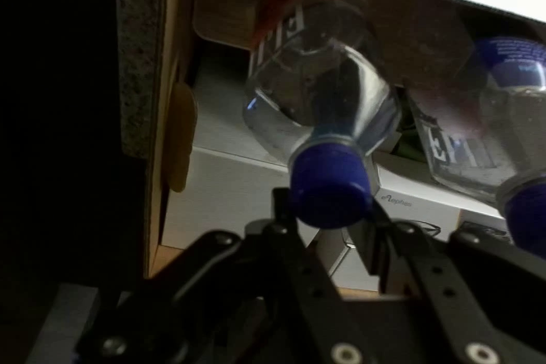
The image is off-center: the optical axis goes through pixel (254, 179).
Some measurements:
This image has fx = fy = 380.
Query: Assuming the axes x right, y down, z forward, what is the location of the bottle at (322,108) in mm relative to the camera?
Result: 32, -33, 181
